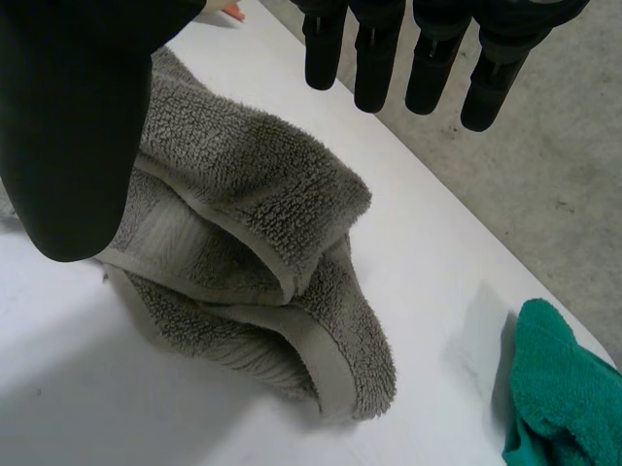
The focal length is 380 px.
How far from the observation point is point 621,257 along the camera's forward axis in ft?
1.891

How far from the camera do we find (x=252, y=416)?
187mm

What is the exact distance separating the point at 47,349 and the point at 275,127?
0.138 metres

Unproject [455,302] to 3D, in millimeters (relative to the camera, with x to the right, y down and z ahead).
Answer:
(152, 75, 392)

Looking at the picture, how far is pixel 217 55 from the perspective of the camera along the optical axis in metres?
0.453

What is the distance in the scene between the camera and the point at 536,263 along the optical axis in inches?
25.31

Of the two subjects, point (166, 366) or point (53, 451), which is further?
point (166, 366)

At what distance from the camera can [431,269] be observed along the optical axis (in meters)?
0.412

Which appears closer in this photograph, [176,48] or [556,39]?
[176,48]

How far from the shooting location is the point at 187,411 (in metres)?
0.170

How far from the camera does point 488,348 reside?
37.0 centimetres

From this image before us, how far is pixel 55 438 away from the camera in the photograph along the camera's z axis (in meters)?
0.138

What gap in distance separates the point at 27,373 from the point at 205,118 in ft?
0.421

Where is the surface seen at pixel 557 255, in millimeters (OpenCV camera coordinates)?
(409, 43, 622)

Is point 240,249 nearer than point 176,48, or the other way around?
point 240,249

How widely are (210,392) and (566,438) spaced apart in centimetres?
25.3

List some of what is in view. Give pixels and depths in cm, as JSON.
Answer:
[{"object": "green cloth", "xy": [559, 389], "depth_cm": 27.5}, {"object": "towel", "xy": [244, 194], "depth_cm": 18.5}]

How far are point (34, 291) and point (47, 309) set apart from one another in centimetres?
1.0
